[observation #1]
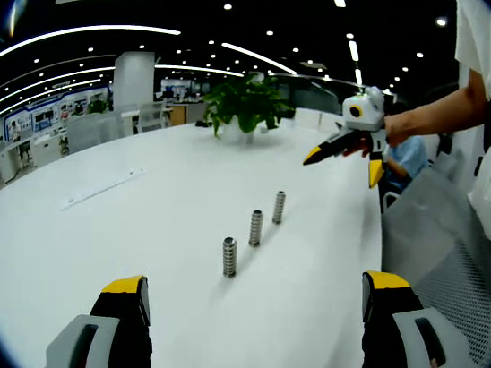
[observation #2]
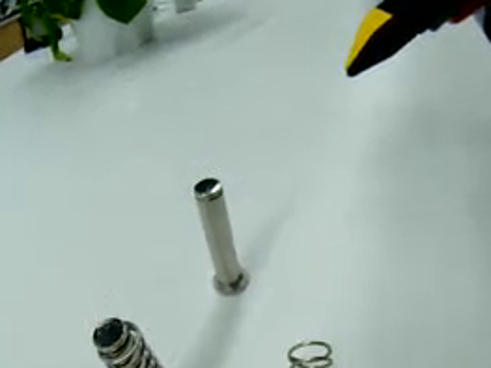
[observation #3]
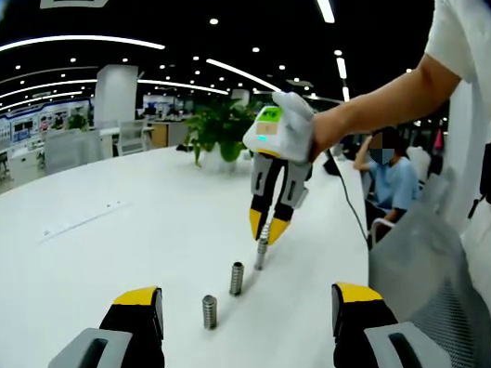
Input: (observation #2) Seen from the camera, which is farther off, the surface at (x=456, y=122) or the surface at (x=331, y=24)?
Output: surface at (x=331, y=24)
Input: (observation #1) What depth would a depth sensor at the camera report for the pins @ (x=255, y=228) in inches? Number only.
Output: 10.0
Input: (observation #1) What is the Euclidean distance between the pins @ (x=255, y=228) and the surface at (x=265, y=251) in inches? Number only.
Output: 1.6
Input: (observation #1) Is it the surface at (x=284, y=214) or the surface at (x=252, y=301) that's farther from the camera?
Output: surface at (x=284, y=214)
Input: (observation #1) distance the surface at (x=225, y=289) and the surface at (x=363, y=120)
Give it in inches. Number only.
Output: 14.1
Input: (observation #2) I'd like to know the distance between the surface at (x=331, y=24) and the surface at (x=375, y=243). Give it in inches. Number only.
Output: 19.5
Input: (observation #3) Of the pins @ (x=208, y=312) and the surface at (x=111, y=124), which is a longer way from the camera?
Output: surface at (x=111, y=124)
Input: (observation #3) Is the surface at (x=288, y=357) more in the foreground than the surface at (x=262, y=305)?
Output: yep
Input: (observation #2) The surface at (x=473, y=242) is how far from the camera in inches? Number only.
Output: 7.6
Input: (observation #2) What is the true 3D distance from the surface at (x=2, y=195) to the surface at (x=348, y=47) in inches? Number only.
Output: 16.8
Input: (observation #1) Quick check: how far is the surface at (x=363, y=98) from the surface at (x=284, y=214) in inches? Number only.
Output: 10.5
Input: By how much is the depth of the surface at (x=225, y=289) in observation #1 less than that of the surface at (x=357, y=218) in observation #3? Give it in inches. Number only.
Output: 12.6
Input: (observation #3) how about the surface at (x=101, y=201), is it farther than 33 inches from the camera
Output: nope
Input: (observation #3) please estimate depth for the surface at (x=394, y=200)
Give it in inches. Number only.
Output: 36.2
